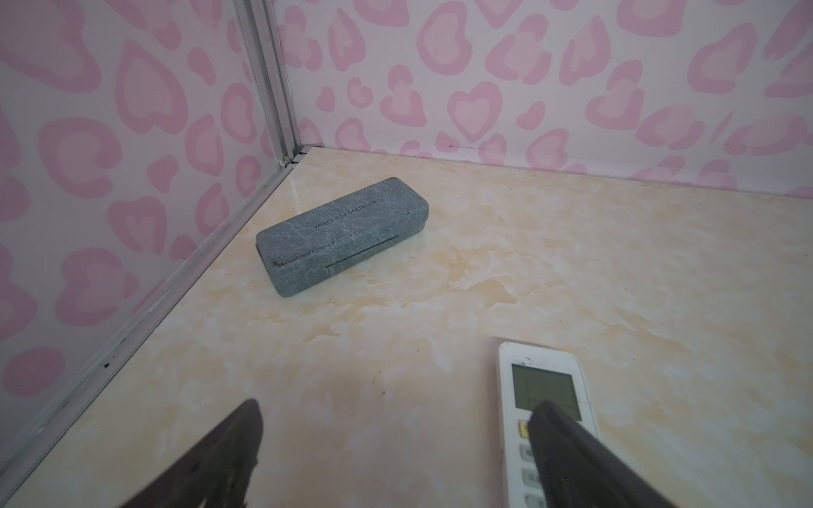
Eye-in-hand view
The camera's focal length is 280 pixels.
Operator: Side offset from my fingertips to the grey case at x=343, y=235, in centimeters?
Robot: left by 4.3
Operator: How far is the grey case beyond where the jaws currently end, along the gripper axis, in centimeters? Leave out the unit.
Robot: 17.0
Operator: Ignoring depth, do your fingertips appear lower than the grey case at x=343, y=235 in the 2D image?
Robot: yes
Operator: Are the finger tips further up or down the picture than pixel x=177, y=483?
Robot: up
